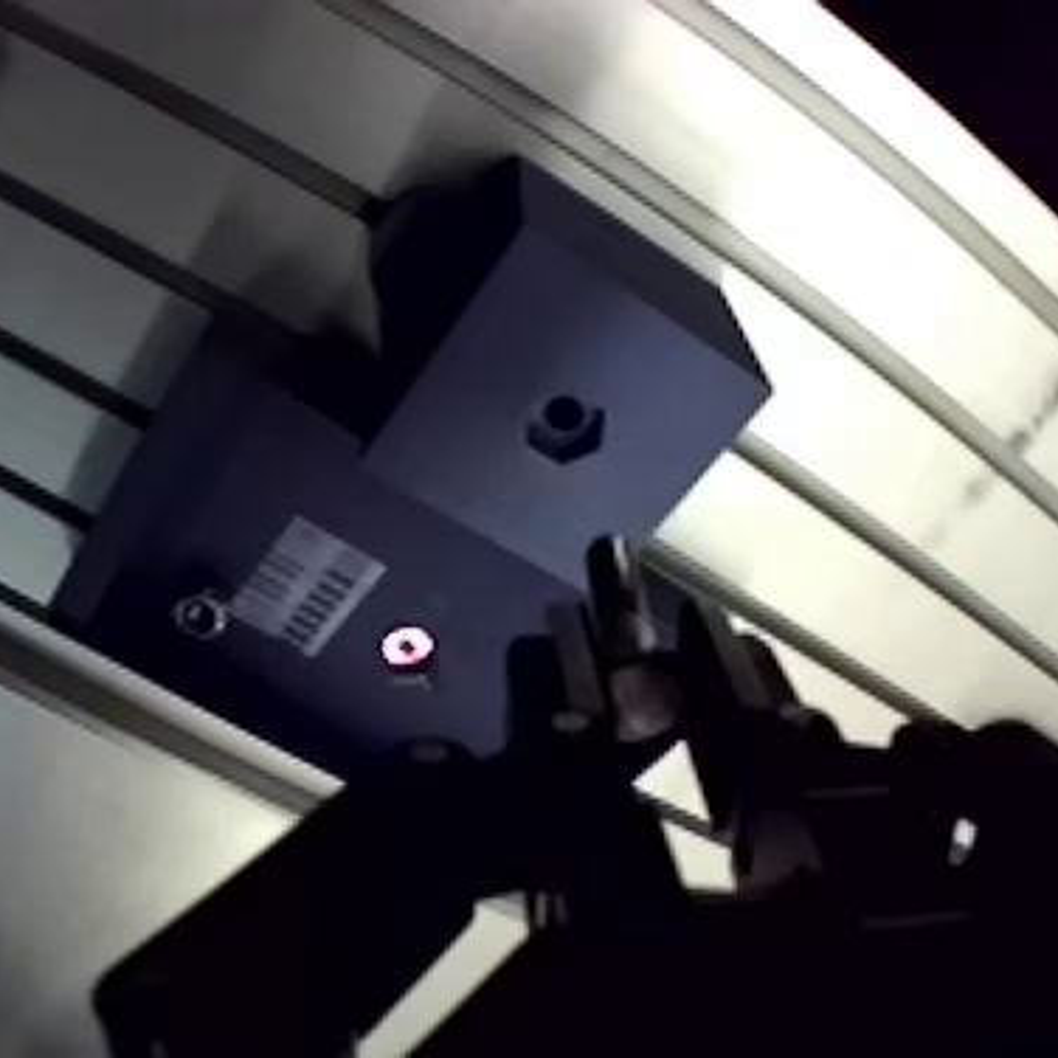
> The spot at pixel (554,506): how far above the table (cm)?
7.0
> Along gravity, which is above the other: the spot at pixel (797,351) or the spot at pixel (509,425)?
spot at pixel (509,425)
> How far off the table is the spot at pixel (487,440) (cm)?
7.0
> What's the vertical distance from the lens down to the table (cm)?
30.7
